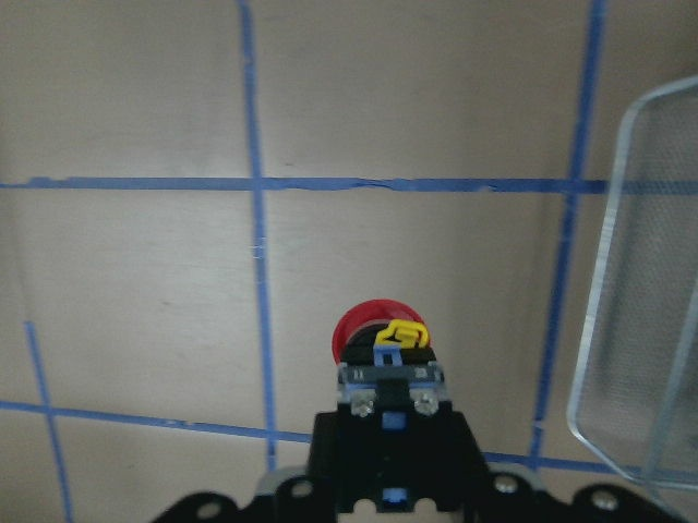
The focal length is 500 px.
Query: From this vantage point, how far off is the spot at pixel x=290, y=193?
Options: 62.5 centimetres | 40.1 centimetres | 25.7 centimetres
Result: 40.1 centimetres
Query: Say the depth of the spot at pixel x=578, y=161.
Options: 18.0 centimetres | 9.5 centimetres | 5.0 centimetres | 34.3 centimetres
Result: 34.3 centimetres
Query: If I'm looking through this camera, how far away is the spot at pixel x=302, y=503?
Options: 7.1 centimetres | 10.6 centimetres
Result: 10.6 centimetres
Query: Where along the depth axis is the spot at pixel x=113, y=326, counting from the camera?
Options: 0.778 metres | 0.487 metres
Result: 0.487 metres
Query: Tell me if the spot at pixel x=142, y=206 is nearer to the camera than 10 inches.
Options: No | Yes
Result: No
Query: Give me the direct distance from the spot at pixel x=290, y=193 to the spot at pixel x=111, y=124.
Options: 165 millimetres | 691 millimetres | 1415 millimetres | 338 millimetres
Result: 165 millimetres
